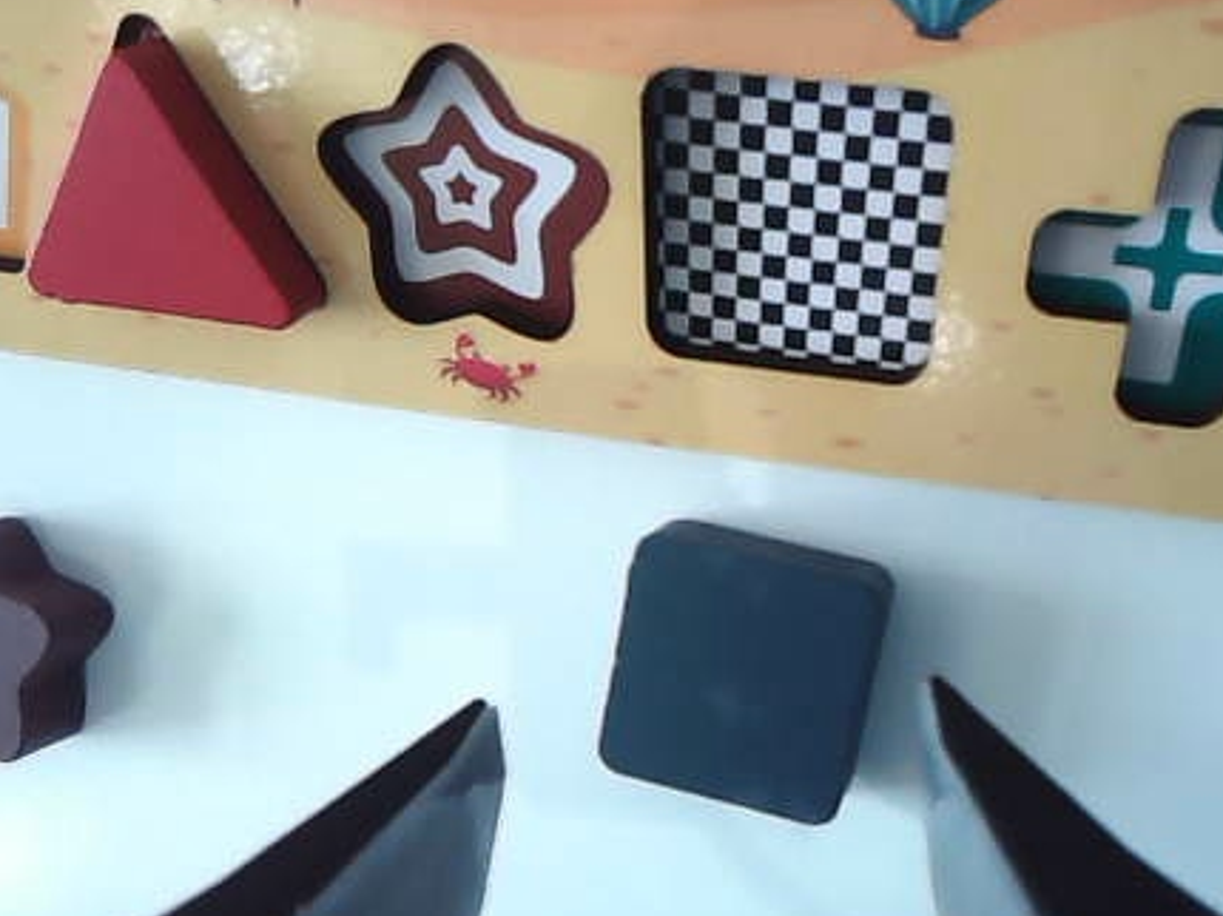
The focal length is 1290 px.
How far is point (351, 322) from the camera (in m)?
0.163
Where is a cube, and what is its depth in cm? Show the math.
Position in the image: (746, 667)
Opposite edges: (711, 799), (773, 538)
Apparent span = sqrt((773 - 711)^2 + (799 - 538)^2) = 268 px
Actual span: about 3.4 cm
Depth = focal length * actual span / apparent span = 1290 * 3.4 / 268 = 16.4 cm
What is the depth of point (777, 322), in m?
0.153
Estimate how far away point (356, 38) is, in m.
0.144
